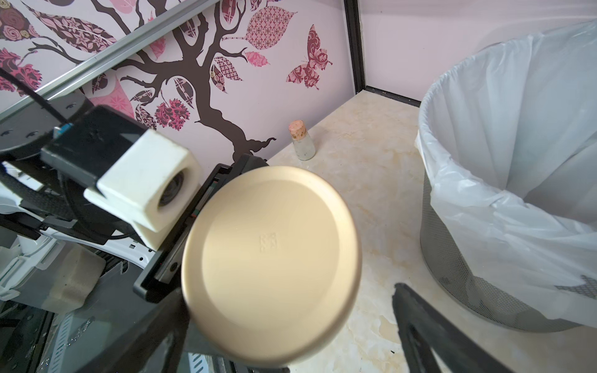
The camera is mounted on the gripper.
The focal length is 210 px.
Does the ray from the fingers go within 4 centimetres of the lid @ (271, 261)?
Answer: Yep.
